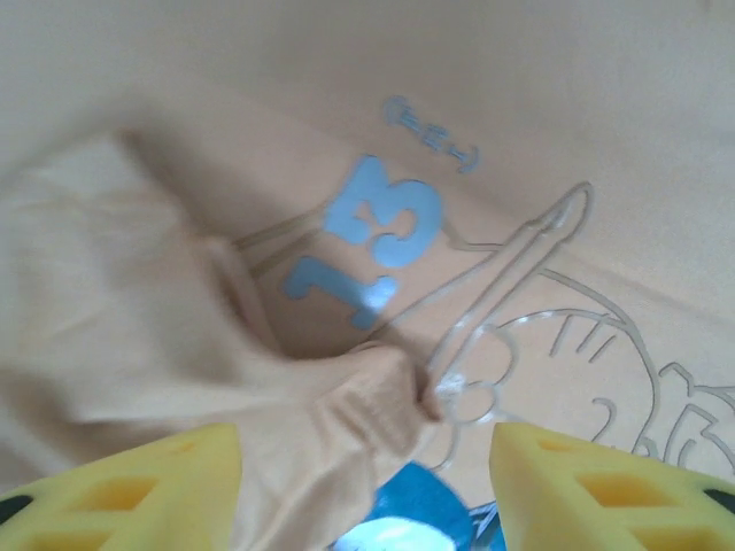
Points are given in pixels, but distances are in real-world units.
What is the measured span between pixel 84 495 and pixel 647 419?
16.3 centimetres

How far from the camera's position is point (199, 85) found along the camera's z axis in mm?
105

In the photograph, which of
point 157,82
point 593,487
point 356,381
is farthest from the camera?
point 356,381

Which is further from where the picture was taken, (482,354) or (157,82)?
(482,354)

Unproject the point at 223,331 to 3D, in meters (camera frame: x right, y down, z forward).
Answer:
(-0.036, 0.014, 0.119)

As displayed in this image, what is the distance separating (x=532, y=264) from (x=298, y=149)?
7.1 cm

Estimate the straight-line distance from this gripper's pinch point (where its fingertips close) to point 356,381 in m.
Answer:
0.037

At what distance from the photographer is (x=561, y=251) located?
12.6cm

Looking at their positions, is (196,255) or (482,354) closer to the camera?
(196,255)

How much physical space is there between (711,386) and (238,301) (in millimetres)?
154

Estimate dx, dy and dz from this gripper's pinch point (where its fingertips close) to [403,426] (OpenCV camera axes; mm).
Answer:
(12, 10, 43)

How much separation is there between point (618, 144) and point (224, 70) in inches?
3.94

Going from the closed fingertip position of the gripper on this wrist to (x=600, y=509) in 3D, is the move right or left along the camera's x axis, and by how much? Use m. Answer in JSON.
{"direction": "right", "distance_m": 0.031}

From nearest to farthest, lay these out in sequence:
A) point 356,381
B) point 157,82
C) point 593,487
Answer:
point 593,487
point 157,82
point 356,381

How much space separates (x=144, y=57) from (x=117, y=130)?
0.71 inches

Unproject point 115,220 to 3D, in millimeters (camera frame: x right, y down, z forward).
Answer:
(-62, -14, 113)

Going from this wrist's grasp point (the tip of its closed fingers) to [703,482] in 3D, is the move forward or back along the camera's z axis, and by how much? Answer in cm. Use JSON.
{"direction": "back", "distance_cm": 2.8}

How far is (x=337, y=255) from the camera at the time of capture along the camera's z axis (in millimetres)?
122

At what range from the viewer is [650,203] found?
123 millimetres

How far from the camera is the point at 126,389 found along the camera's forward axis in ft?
0.401

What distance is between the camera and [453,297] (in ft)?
0.423

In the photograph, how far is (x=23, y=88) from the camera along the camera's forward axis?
4.04 inches

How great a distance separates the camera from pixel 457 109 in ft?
0.362

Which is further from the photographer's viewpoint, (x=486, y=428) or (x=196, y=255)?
(x=486, y=428)

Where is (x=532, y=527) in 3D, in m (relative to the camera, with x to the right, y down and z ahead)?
(0.028, 0.041, 0.073)

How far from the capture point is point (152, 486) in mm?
69
